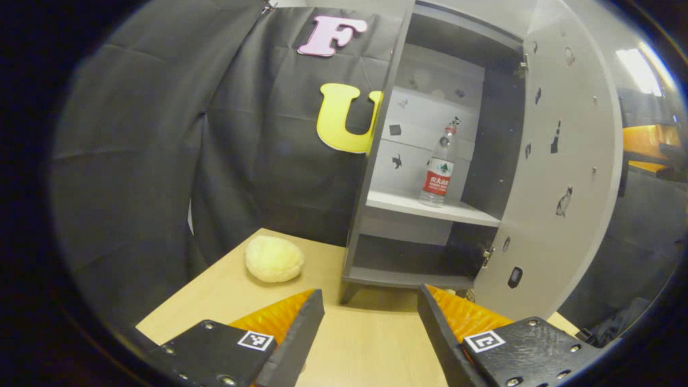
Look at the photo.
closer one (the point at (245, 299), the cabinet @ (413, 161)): the point at (245, 299)
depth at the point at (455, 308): 9.8 centimetres
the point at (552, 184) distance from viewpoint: 24.7 centimetres
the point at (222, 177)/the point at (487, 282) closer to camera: the point at (487, 282)
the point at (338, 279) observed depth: 62.3 centimetres
